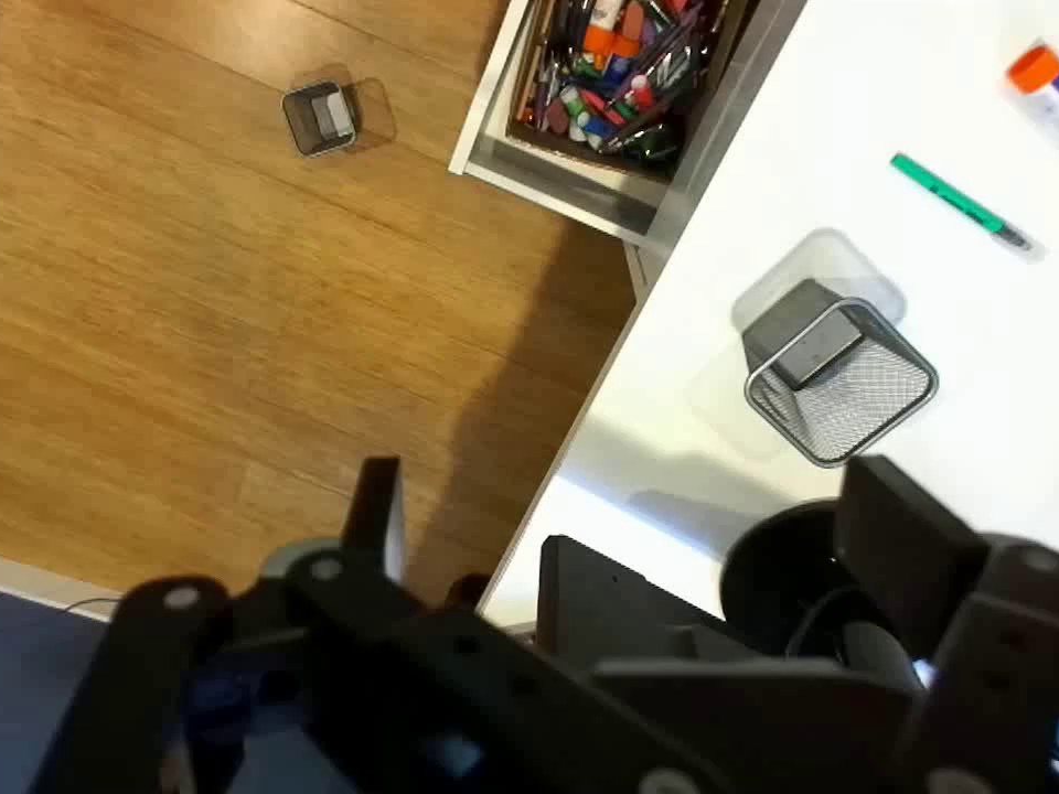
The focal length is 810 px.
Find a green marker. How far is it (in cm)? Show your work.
Pixel: (916, 172)
Edges: (893, 158), (1038, 254)
Size in the image = √((1038 − 893)² + (254 − 158)²) = 174 px
Actual size ≈ 13.0 cm
Distance from the camera = focal length × actual size ÷ size in the image = 810 × 13.0 ÷ 174 = 60.5 cm
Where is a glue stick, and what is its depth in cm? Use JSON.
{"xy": [1048, 84], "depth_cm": 53.2}
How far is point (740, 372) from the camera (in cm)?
66.9
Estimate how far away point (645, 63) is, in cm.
89.6
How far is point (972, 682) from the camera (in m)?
0.085
